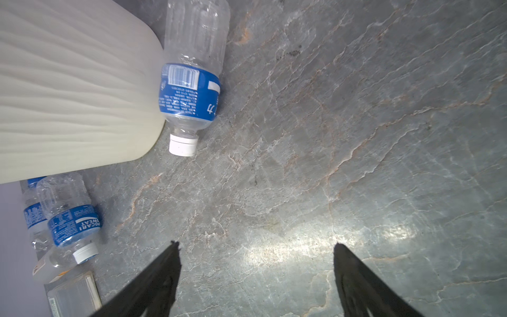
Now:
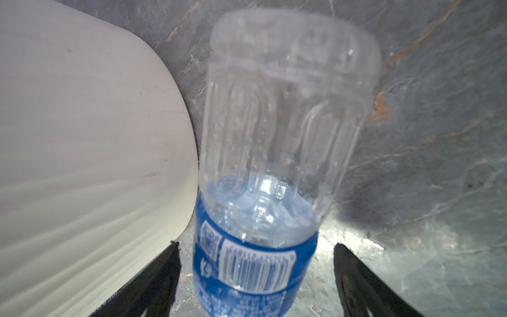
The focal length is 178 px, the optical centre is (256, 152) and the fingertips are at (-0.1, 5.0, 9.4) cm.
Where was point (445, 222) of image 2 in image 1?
[273, 79]
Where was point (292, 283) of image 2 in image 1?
[199, 87]
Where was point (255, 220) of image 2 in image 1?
[181, 50]
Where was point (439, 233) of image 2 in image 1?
[272, 85]
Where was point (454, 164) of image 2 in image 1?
[272, 52]
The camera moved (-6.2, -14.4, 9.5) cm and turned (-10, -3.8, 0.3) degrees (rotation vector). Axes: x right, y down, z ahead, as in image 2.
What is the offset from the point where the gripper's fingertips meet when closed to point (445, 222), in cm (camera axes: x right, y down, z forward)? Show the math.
In image 1: (273, 79)
Lens distortion: small, but non-square pixels can throw off triangulation
Depth by eye ≈ 8.8 cm
Right of the camera ≈ 9.4 cm
Down from the camera ≈ 3.2 cm
From the fingertips = (right, down, depth) - fingertips = (9.4, 3.2, 8.8) - (-0.1, 5.0, 9.4) = (9.5, -1.8, -0.6) cm
Is that point where the fingertips would close? no
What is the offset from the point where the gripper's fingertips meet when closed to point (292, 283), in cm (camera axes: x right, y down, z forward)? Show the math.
In image 1: (199, 87)
Lens distortion: small, but non-square pixels can throw off triangulation
Depth by eye ≈ 7.7 cm
Right of the camera ≈ 1.6 cm
Down from the camera ≈ 5.3 cm
From the fingertips = (right, down, depth) - fingertips = (1.6, 5.3, 7.7) - (-0.1, 5.0, 9.4) = (1.7, 0.3, -1.7) cm
Is that point where the fingertips would close? yes
